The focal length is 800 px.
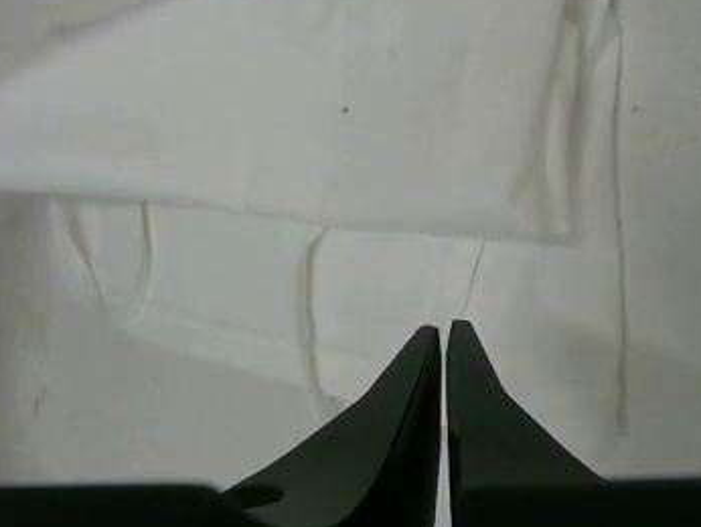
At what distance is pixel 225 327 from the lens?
33.3 cm

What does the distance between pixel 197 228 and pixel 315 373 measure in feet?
0.29

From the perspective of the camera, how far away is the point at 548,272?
211 millimetres

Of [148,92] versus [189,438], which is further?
[189,438]

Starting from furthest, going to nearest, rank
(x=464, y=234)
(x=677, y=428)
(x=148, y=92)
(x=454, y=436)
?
1. (x=148, y=92)
2. (x=464, y=234)
3. (x=677, y=428)
4. (x=454, y=436)

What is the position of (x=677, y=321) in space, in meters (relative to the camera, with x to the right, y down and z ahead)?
(0.079, 0.014, 0.184)

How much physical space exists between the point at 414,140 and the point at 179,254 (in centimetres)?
15.0

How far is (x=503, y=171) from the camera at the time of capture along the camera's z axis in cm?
21.9

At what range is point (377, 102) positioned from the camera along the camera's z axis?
0.25 m

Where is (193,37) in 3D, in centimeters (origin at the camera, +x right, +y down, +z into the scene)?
(-5.6, -8.2, 29.9)

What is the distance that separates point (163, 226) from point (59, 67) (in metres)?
0.08

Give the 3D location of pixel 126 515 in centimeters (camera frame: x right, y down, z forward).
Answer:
(-0.9, 1.1, 3.5)

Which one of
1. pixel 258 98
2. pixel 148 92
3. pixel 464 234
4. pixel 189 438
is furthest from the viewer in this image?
pixel 189 438

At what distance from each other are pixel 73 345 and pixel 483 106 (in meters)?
0.30

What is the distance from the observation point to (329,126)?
0.870ft

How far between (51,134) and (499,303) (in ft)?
0.67

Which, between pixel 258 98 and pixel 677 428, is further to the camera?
pixel 258 98

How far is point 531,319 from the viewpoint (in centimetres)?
21.7

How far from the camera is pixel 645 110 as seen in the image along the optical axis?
0.19 m

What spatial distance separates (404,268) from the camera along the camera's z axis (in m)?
0.25

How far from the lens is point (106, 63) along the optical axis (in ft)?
1.05

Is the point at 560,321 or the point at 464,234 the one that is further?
the point at 464,234

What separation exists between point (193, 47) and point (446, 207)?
0.404ft
